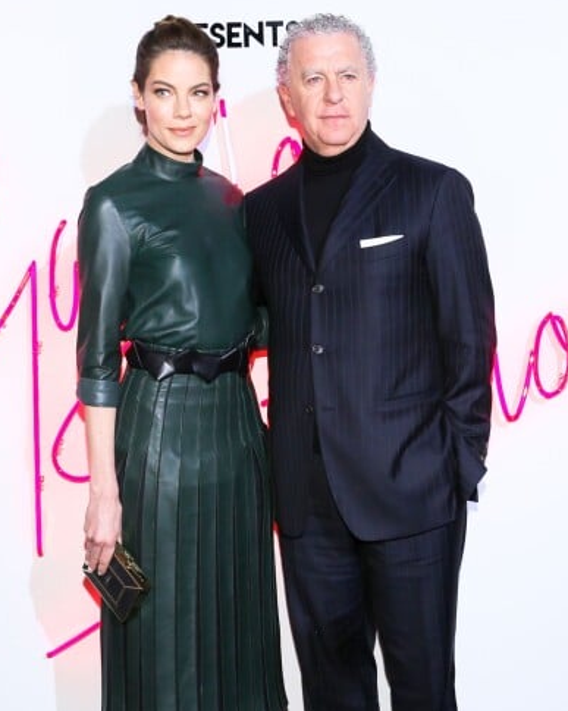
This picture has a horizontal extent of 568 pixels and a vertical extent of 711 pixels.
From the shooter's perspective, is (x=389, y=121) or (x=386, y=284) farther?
(x=389, y=121)

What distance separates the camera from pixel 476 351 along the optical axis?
7.61ft

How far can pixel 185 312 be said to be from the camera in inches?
89.5

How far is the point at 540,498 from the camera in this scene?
287 cm

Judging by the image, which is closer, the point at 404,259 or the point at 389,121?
the point at 404,259

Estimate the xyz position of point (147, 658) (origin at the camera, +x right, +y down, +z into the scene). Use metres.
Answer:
(-0.31, 0.68, 2.31)

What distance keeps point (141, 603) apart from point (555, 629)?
1253 millimetres

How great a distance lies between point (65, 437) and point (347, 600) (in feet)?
2.94

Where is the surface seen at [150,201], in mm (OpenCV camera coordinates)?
(-287, -329, 2259)

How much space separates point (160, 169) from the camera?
7.55 ft

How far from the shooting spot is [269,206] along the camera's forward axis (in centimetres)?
245

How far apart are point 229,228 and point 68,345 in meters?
0.69

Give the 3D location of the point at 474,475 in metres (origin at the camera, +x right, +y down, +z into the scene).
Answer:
(0.43, 0.27, 2.35)

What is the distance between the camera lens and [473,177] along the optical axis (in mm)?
2779

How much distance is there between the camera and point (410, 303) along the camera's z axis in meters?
2.32

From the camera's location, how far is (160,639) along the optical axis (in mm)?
2302

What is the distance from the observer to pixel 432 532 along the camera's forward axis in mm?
2388

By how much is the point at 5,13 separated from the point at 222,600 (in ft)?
5.27

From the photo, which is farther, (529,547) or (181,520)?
(529,547)

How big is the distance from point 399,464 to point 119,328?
27.0 inches

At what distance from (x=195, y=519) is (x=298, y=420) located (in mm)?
322
